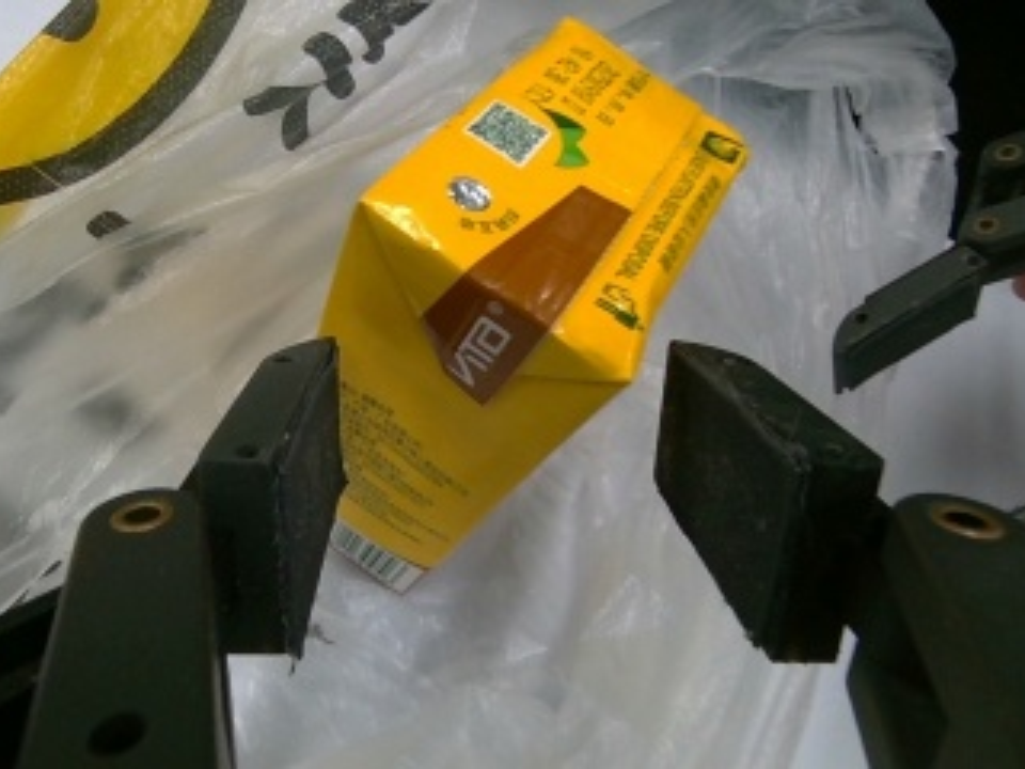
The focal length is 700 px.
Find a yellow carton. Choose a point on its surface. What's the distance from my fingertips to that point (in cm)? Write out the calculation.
Where the fingertips would meet: at (494, 397), depth ≈ 11.2 cm
Yellow carton: at (523, 232), depth ≈ 9.0 cm
Forward = object depth - fingertip depth = 9.0 - 11.2 = -2.2 cm
Right of the fingertips ≈ 0.2 cm
Down from the fingertips ≈ -2.2 cm
Total distance = √(forward² + right² + down²) = √((-2.2)² + 0.2² + (-2.2)²) = 3.1 cm
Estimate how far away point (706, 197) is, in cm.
10.4
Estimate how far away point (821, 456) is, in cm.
7.0
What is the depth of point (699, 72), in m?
0.205
